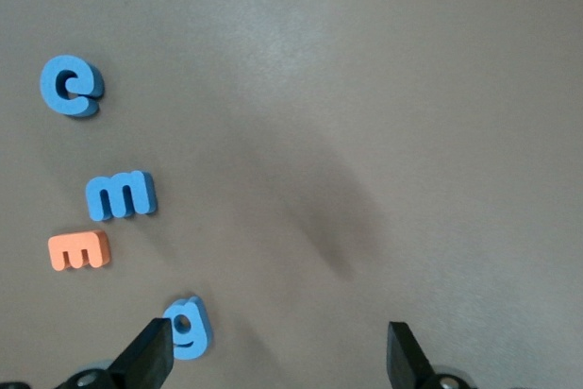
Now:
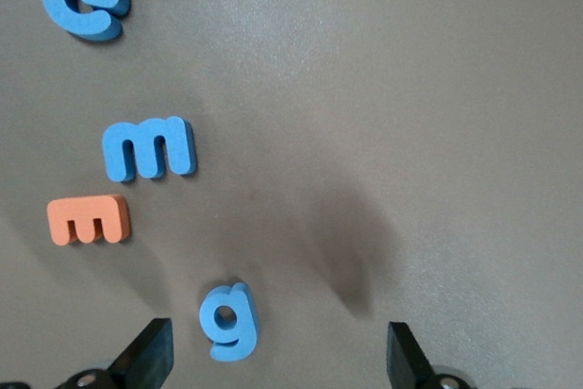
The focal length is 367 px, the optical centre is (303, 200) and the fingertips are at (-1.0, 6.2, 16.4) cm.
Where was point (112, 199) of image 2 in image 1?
[94, 234]
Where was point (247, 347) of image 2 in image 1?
[200, 348]
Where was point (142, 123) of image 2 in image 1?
[113, 176]
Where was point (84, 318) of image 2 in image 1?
[78, 327]
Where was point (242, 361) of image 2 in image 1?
[197, 359]
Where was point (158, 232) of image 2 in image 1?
[130, 258]
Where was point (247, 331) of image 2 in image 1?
[199, 335]
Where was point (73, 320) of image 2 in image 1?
[70, 329]
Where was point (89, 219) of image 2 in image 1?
[78, 250]
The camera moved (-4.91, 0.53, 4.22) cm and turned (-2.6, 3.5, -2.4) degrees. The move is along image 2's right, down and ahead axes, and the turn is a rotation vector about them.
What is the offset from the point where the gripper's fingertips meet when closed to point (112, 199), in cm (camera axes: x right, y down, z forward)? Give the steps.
In image 1: (94, 234)
Lens distortion: small
Without the rotation = (94, 234) rotated by (2.6, -3.5, 2.4) degrees = (63, 209)
Disparity in x = 63 − 112 = -49 px
Pixels from centre = 63 − 303 = -240 px
Depth = (focal length × move right − pixels from centre × move ahead) ÷ disparity = (367 × (-4.91) − (-240) × 4.22) ÷ (-49) = (-1801.97 − (-1012.8)) ÷ (-49) = -789.17 ÷ (-49) = 16.1 cm
Right of the camera = (x − centre x) × depth ÷ focal length = (112 − 303) × 16.1 ÷ 367 = -8.4 cm
Down from the camera = (y − centre y) × depth ÷ focal length = (199 − 200) × 16.1 ÷ 367 = 0.0 cm
Offset = (right, down, depth) − fingertips = (-8.4, 0.0, 16.1) − (-1.0, 6.2, 16.4) = (-7.4, -6.2, -0.3) cm
Between the fingers? no
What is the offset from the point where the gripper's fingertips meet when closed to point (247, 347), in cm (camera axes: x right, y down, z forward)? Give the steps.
In image 1: (200, 348)
Lens distortion: small
Without the rotation = (200, 348) rotated by (2.6, -3.5, 2.4) degrees = (172, 327)
Disparity in x = 172 − 247 = -75 px
Pixels from centre = 172 − 303 = -131 px
Depth = (focal length × move right − pixels from centre × move ahead) ÷ disparity = (367 × (-4.91) − (-131) × 4.22) ÷ (-75) = (-1801.97 − (-552.82)) ÷ (-75) = -1249.15 ÷ (-75) = 16.7 cm
Right of the camera = (x − centre x) × depth ÷ focal length = (247 − 303) × 16.7 ÷ 367 = -2.5 cm
Down from the camera = (y − centre y) × depth ÷ focal length = (347 − 200) × 16.7 ÷ 367 = 6.7 cm
Offset = (right, down, depth) − fingertips = (-2.5, 6.7, 16.7) − (-1.0, 6.2, 16.4) = (-1.5, 0.5, 0.3) cm
Between the fingers? yes
